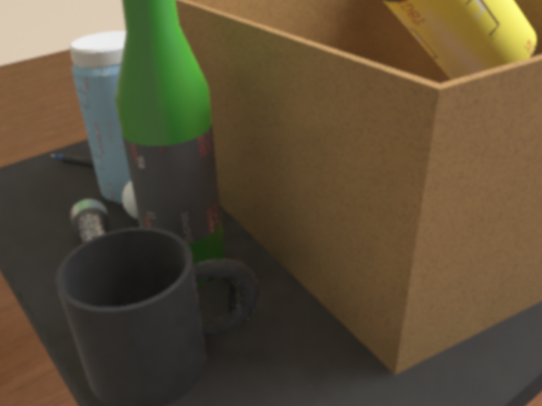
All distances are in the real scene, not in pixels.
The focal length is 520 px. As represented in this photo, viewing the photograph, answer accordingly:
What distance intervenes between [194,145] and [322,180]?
0.082 meters

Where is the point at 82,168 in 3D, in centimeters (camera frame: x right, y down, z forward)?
(-20.5, -3.7, 55.2)

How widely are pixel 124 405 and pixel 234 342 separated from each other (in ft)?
0.262

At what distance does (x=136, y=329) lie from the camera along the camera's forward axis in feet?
0.835

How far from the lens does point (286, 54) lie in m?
0.310

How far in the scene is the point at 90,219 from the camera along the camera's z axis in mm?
416

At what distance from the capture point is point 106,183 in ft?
1.546

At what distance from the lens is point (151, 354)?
0.873 ft

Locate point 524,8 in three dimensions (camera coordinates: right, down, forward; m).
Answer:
(0.225, -0.174, 0.506)

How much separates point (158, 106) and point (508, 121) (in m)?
0.182

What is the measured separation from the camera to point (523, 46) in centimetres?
42.7

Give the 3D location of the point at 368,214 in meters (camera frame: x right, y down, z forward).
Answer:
(0.051, 0.007, 0.286)

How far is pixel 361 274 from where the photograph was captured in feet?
1.014

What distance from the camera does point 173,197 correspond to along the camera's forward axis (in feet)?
1.106

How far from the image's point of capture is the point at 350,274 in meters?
0.319

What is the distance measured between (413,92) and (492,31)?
0.216 m
